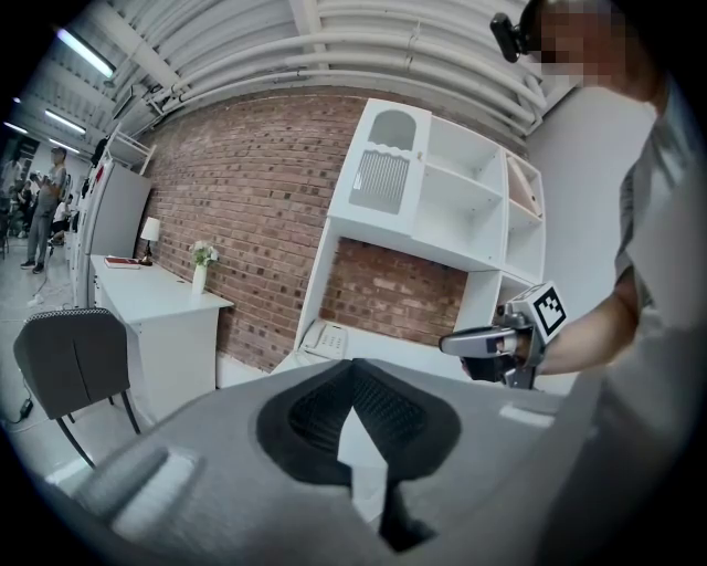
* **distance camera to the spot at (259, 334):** 91.0cm
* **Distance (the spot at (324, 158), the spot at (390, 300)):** 92.8cm
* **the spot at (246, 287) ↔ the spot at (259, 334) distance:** 29.1cm
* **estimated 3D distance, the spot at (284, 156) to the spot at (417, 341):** 139.4cm
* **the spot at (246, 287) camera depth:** 90.9cm
